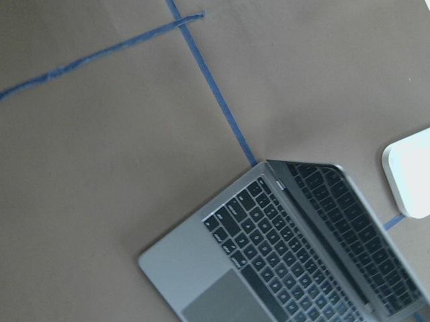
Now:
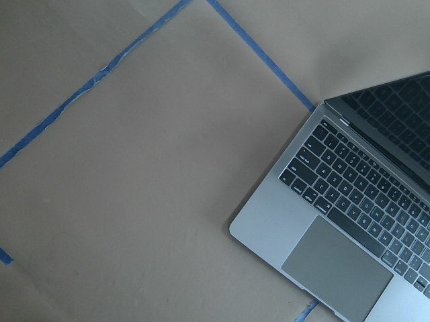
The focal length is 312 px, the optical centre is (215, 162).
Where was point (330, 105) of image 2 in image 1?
[270, 166]
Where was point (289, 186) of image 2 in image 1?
[210, 232]
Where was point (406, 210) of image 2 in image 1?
[319, 285]
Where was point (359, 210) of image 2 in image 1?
[272, 274]
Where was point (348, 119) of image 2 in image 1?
[284, 184]
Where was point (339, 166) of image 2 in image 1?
[264, 226]
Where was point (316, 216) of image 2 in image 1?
[229, 268]
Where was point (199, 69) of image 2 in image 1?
[157, 96]
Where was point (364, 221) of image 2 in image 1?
[275, 285]
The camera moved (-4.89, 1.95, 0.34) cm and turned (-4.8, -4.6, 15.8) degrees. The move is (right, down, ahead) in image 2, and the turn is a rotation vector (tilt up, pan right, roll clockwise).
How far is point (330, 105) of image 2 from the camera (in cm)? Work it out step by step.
In image 1: (270, 166)
Lens distortion: small
Corrected for the turn = (270, 166) rotated by (4.8, 4.6, -15.8) degrees = (292, 121)
Shift in x = 292 - 330 = -38 px
Pixels from centre = 292 - 215 = 77 px
Depth = (focal length · move right - pixels from centre · move ahead) / shift = (312 · (-4.89) - 77 · 0.34) / (-38) = (-1525.68 - 26.18) / (-38) = -1551.86 / (-38) = 40.8 cm
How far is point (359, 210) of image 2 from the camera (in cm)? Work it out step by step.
In image 1: (272, 274)
Lens distortion: small
Corrected for the turn = (272, 274) rotated by (4.8, 4.6, -15.8) degrees = (321, 225)
Shift in x = 321 - 359 = -38 px
Pixels from centre = 321 - 215 = 106 px
Depth = (focal length · move right - pixels from centre · move ahead) / shift = (312 · (-4.89) - 106 · 0.34) / (-38) = (-1525.68 - 36.04) / (-38) = -1561.72 / (-38) = 41.1 cm
